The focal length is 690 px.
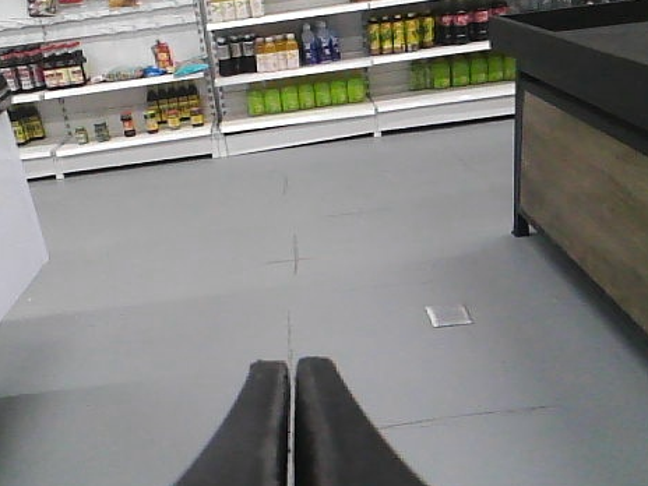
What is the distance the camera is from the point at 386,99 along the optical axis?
13.476ft

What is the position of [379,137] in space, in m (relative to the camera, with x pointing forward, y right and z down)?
(3.960, 0.311, -0.603)

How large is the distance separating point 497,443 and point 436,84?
295.9 cm

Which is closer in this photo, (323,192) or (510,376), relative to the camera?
(510,376)

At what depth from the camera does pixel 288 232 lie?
9.132ft

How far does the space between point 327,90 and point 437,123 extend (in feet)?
2.191

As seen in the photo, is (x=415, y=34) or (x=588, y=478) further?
(x=415, y=34)

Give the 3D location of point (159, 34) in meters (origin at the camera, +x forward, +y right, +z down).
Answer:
(4.005, -0.964, -1.226)

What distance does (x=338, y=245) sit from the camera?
2613 millimetres

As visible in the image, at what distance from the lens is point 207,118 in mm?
4084

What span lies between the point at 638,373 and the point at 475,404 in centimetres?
40.0

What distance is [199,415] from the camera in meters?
1.725

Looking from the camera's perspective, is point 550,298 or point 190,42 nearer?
point 550,298

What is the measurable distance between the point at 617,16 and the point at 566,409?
1321mm

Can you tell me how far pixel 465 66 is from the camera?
4.093 meters

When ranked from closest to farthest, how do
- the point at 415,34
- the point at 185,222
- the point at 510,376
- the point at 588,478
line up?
the point at 588,478 < the point at 510,376 < the point at 185,222 < the point at 415,34

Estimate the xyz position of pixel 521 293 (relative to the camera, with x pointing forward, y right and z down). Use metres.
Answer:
(2.131, 0.594, 0.155)

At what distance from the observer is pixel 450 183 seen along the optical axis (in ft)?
10.205

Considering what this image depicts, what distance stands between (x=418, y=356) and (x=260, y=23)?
2.524m

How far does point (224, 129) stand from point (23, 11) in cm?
134.8

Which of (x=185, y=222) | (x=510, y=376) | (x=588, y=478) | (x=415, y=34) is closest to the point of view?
(x=588, y=478)

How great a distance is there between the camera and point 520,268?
227.6 centimetres

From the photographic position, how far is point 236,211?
121.78 inches
